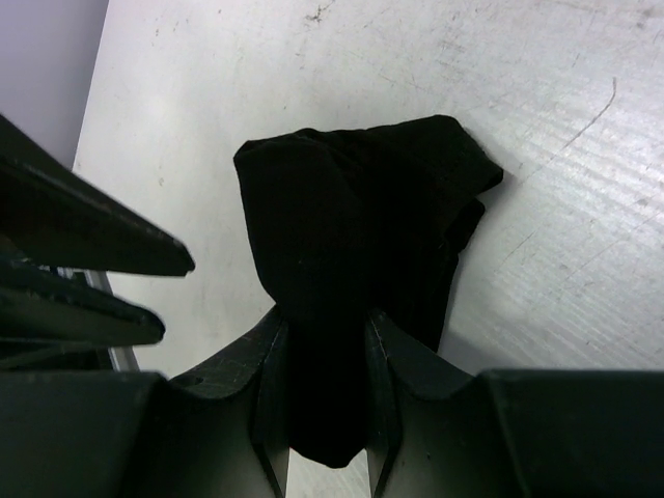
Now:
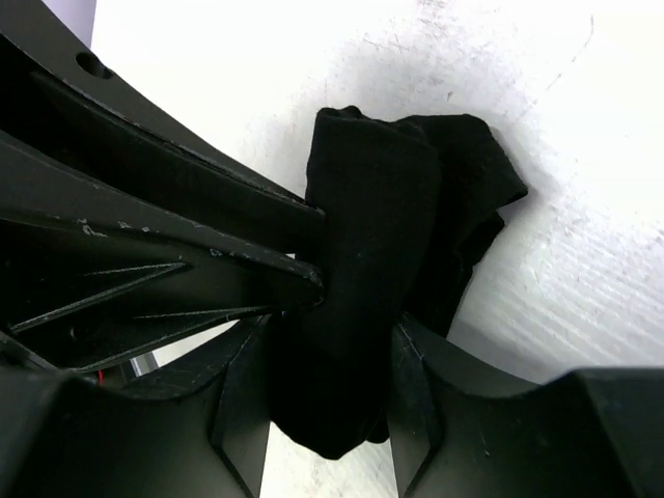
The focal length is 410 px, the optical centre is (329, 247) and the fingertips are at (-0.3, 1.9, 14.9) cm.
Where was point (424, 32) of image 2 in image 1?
[442, 75]
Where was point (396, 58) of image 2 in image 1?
[412, 97]
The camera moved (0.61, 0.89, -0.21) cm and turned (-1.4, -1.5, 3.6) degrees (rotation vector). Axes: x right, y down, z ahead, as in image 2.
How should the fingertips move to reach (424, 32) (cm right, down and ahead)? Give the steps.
Same point in image 1: (442, 75)
Lens distortion: small
Corrected for the turn = (442, 75) rotated by (1.4, 1.5, -3.6) degrees = (443, 55)
Disparity in y = 55 − 32 = 23 px
Pixels from centre = 55 − 247 = -192 px
Depth = (focal length × move down − pixels from centre × move ahead) / disparity = (410 × 0.89 − (-192) × (-0.21)) / 23 = (364.9 − 40.32) / 23 = 324.58 / 23 = 14.1 cm
Right of the camera = (x − centre x) × depth / focal length = (424 − 329) × 14.1 / 410 = 3.3 cm
Down from the camera = (y − centre y) × depth / focal length = (32 − 247) × 14.1 / 410 = -7.4 cm
Offset = (right, down, depth) − fingertips = (3.3, -7.4, 14.1) − (-0.3, 1.9, 14.9) = (3.6, -9.3, -0.8) cm
Between the fingers? no
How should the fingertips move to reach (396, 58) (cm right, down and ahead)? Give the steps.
Same point in image 1: (412, 97)
Lens distortion: small
Corrected for the turn = (412, 97) rotated by (1.4, 1.5, -3.6) degrees = (414, 79)
Disparity in y = 79 − 58 = 21 px
Pixels from centre = 79 − 247 = -168 px
Depth = (focal length × move down − pixels from centre × move ahead) / disparity = (410 × 0.89 − (-168) × (-0.21)) / 21 = (364.9 − 35.28) / 21 = 329.62 / 21 = 15.7 cm
Right of the camera = (x − centre x) × depth / focal length = (396 − 329) × 15.7 / 410 = 2.6 cm
Down from the camera = (y − centre y) × depth / focal length = (58 − 247) × 15.7 / 410 = -7.2 cm
Offset = (right, down, depth) − fingertips = (2.6, -7.2, 15.7) − (-0.3, 1.9, 14.9) = (2.9, -9.1, 0.8) cm
Between the fingers? no
